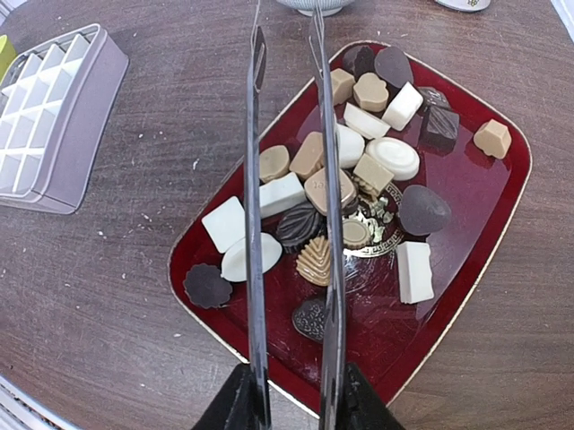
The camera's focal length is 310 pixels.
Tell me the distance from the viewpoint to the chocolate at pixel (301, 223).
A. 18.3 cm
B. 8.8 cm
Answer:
A
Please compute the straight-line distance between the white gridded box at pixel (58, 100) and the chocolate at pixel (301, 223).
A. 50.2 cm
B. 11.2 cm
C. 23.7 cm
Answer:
C
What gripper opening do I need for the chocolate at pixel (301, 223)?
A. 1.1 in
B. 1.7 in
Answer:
A
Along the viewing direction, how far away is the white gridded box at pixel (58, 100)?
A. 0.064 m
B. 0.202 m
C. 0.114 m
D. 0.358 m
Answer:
B
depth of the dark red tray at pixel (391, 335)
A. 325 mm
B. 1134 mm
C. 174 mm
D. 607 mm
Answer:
C
